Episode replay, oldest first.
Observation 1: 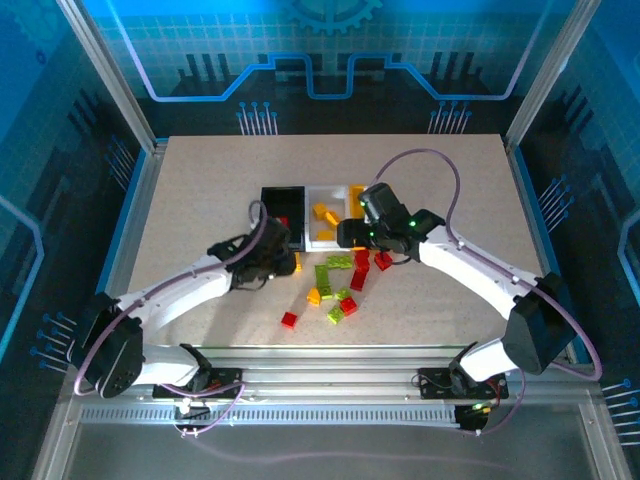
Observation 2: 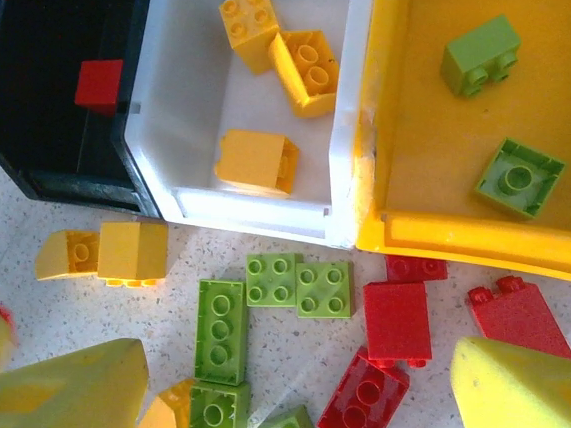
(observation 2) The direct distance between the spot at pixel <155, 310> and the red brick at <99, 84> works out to six inches.
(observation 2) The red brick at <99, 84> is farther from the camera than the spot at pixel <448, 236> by three inches.
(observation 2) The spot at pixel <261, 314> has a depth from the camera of ten inches.
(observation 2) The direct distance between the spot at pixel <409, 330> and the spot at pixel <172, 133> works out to seven inches.
